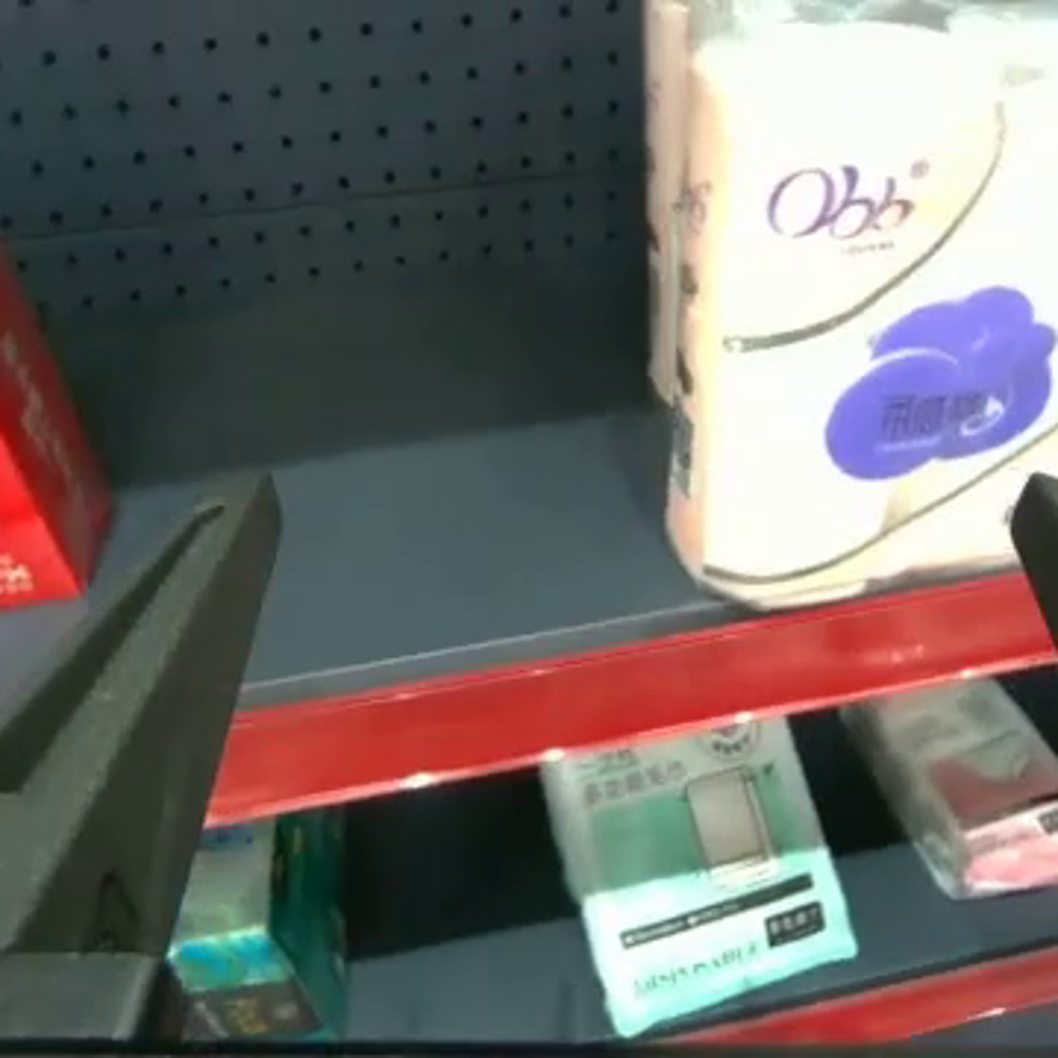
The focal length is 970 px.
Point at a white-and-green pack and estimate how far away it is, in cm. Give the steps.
Location: (695, 856)
Edge pixels: (581, 902), (817, 830)
Apparent span = √((817 − 581)² + (902 − 830)²) = 247 px
Real span ≈ 16.7 cm
Depth = focal length × real span ÷ apparent span = 970 × 16.7 ÷ 247 = 65.6 cm
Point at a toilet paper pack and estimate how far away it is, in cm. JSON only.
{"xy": [924, 245], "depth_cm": 27.5}
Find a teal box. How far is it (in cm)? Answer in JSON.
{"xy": [260, 941], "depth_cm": 49.3}
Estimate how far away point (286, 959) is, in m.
0.52
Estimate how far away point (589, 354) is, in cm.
48.7
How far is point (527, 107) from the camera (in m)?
0.50
